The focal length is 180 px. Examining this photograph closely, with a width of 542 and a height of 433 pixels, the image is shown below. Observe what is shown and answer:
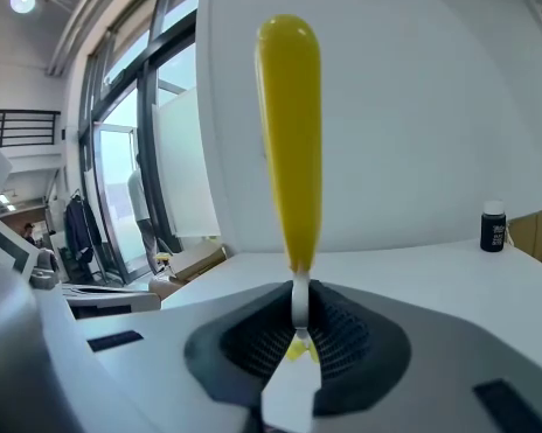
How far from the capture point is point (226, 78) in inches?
29.06

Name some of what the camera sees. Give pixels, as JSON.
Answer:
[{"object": "brush", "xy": [290, 145]}]

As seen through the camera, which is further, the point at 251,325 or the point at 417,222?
the point at 417,222

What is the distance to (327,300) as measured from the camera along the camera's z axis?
0.284ft

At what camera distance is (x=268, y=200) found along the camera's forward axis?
815 millimetres

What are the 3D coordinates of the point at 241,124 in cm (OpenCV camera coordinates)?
(-15.2, -42.8, 77.0)

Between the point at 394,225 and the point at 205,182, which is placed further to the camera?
the point at 205,182

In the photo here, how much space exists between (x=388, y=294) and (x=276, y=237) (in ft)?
1.815

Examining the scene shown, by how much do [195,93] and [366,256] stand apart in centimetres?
158.9

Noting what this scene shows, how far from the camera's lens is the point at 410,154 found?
1.655 feet

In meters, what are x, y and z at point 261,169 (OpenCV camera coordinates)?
(-0.049, -0.211, 0.790)

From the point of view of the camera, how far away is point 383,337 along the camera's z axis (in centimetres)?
5.1

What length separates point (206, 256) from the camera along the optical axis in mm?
860

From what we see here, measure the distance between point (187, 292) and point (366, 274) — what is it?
62.4 cm

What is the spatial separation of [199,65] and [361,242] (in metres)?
1.232

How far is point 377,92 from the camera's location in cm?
49.5

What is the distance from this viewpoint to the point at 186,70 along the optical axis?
3.932 feet

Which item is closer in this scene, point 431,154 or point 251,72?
point 431,154
